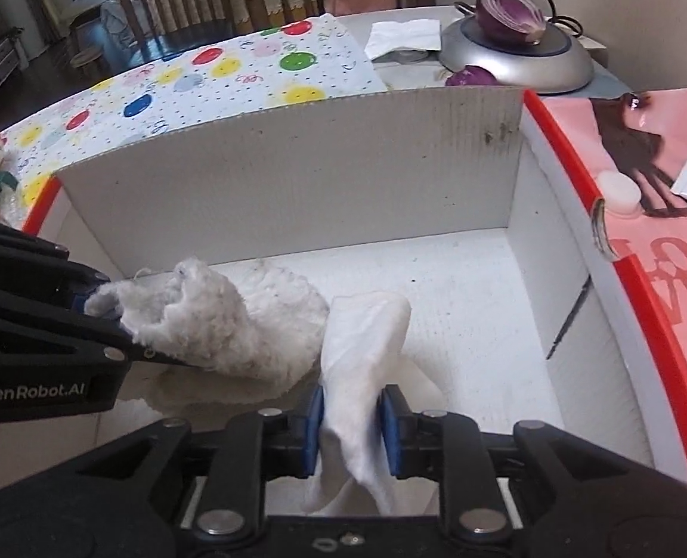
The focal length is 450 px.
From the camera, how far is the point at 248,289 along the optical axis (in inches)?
10.25

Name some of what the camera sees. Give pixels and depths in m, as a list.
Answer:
- thin white cloth (364,337): 0.161 m

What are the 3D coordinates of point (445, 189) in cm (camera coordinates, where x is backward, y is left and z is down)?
(-24.6, -5.8, -5.1)

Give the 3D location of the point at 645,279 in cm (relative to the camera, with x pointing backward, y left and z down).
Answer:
(-12.1, -9.8, 0.0)

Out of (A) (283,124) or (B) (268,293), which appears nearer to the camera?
(A) (283,124)

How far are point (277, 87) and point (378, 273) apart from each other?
0.870ft

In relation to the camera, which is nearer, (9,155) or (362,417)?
(362,417)

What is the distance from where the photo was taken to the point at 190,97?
0.441 meters

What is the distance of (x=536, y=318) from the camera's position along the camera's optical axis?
22.7 centimetres

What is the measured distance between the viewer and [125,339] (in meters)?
0.125

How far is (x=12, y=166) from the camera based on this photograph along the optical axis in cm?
44.4

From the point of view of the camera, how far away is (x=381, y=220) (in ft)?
0.860

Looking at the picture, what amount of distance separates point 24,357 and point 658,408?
0.176 metres

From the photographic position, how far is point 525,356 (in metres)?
0.218

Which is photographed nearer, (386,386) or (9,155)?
(386,386)

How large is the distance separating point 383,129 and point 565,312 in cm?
12.5

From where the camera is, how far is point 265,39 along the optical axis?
1.655ft

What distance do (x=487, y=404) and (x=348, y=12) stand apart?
93.7 centimetres
